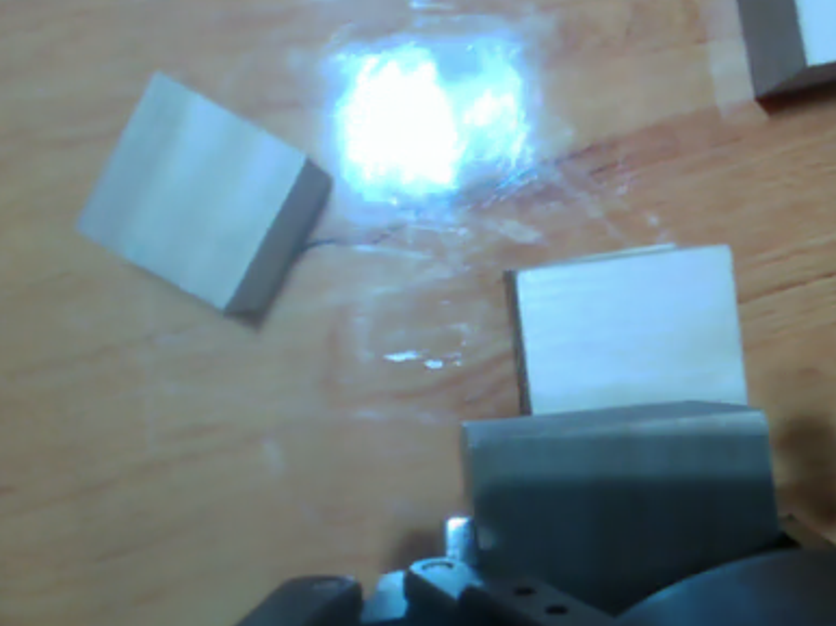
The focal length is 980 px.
> Let's figure out how wide the block at 206,204 is. Answer in mm.
77
